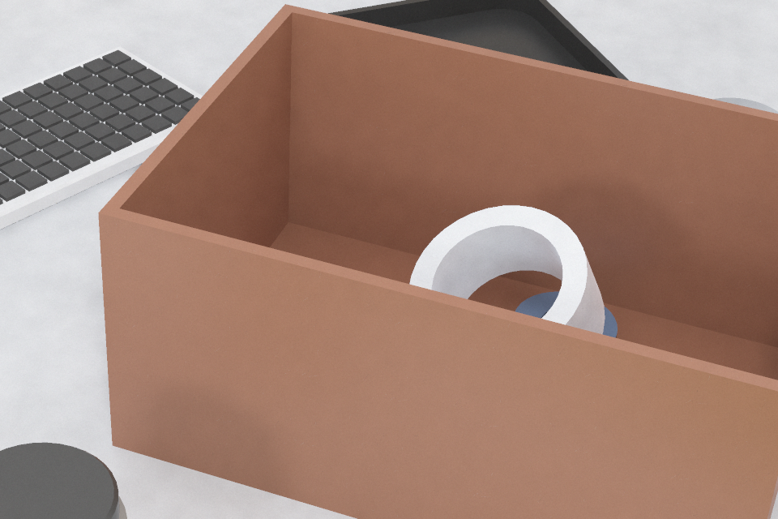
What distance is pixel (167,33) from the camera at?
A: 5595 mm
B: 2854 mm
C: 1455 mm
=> C
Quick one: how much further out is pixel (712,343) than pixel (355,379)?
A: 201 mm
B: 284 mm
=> A
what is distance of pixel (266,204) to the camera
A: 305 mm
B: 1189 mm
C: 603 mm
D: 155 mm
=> B
